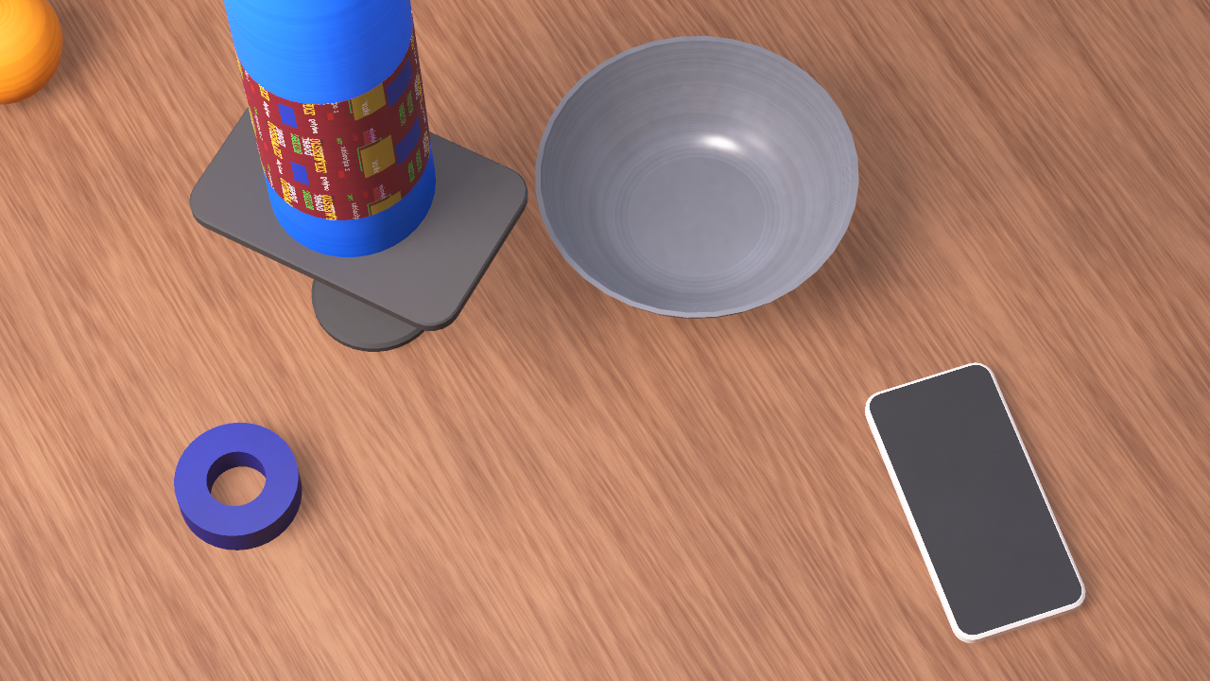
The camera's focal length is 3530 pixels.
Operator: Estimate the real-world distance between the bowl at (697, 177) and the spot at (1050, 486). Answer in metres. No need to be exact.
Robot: 0.3
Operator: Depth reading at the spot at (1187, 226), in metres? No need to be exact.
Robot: 2.0
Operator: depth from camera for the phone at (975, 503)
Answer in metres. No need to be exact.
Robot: 1.9
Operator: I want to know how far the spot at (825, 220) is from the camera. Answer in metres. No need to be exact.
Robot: 1.9
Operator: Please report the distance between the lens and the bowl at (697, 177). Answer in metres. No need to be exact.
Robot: 2.0
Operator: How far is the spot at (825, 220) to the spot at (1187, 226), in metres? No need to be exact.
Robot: 0.2
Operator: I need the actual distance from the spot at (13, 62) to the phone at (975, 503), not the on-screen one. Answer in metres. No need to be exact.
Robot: 0.6
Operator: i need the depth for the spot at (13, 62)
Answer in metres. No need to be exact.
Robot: 2.0
